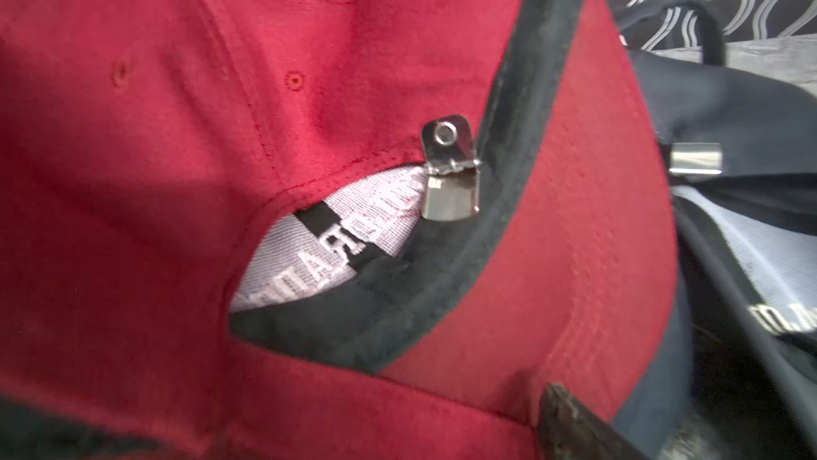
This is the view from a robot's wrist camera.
### Report fingertip-to-small silver metal buckle at (452,164) range. Use a full sentence.
The distance separating the small silver metal buckle at (452,164) from the fingertips is 7 cm.

